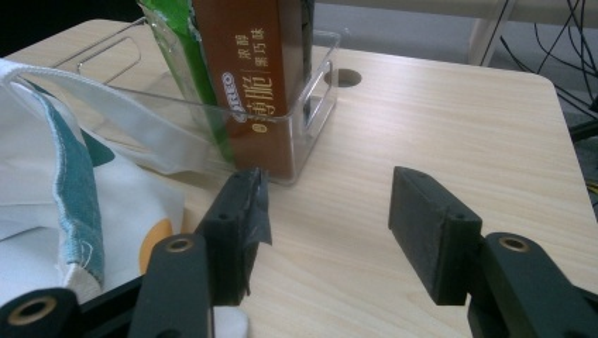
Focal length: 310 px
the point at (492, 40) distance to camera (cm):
132.8
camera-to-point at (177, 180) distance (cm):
28.9
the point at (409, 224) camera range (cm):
8.7
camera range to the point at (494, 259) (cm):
6.2
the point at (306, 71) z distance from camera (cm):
24.9
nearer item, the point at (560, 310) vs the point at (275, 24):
point at (560, 310)
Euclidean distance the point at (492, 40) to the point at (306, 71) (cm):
145.1
